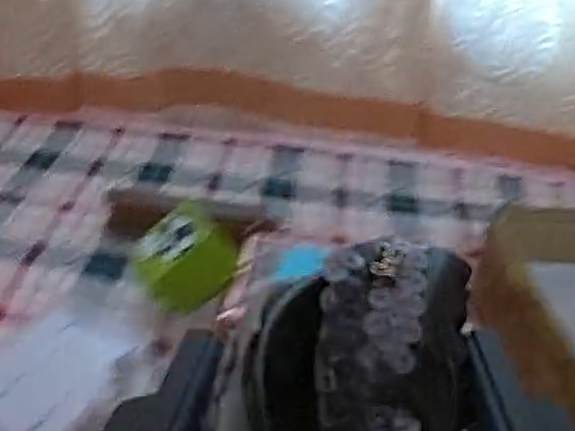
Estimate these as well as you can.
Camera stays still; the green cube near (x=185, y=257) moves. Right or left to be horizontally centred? Right.
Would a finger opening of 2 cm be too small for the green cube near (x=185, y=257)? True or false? True.
